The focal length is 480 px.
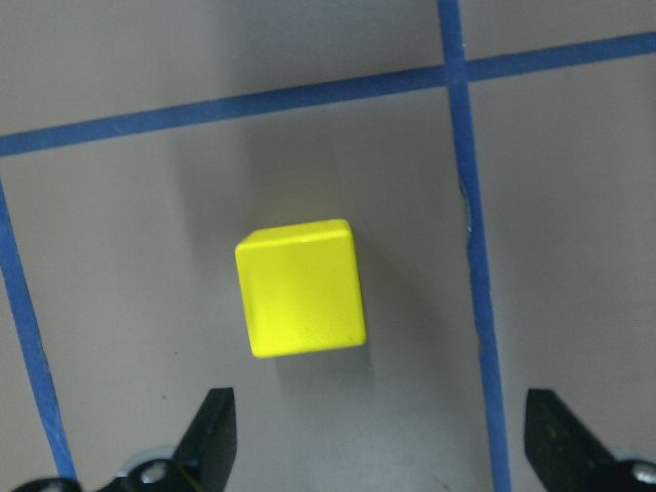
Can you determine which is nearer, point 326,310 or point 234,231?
point 326,310

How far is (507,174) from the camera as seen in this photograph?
24.2 centimetres

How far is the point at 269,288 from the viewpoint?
0.668 ft

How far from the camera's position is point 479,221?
0.25 metres

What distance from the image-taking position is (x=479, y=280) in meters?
0.25

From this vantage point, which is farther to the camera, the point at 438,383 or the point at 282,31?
the point at 438,383

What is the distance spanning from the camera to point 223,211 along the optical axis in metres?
0.24

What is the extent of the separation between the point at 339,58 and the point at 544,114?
4.11 inches

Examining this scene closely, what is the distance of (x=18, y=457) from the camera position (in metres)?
0.27

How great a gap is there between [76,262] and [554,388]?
265mm

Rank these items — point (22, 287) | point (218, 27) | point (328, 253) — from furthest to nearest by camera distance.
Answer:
point (22, 287)
point (218, 27)
point (328, 253)

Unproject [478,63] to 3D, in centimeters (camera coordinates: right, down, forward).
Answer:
(6.8, -8.8, 23.1)

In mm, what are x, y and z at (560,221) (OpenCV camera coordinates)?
(115, -12, 246)

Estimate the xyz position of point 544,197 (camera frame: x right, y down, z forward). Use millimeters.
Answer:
(106, -24, 244)

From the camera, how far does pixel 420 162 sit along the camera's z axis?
24.0cm

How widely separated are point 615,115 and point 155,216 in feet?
0.77

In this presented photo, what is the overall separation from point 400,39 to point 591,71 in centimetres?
9.5

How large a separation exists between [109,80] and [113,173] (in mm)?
45

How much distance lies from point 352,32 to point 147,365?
0.20 m

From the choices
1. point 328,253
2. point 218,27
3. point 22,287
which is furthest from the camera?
point 22,287

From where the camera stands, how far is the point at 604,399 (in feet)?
0.87

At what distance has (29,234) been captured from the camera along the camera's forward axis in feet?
0.80

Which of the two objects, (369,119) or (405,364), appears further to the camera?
(405,364)
